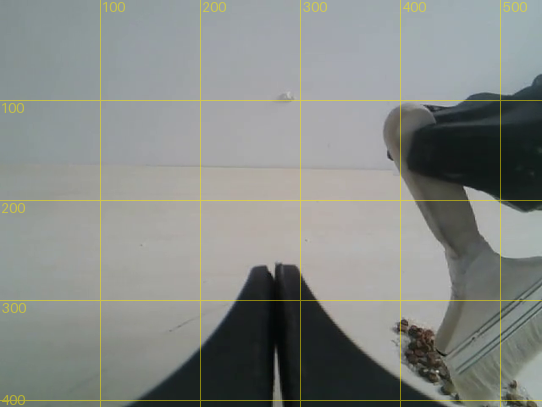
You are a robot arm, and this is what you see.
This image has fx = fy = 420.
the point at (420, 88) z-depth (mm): 683
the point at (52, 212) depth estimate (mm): 531
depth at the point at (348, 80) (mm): 657
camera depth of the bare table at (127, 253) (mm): 468
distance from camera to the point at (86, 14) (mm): 559
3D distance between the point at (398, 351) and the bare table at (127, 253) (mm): 298
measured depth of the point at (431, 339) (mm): 392
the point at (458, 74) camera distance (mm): 680
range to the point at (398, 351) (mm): 377
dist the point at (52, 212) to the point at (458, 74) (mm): 636
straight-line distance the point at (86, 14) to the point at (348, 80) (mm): 384
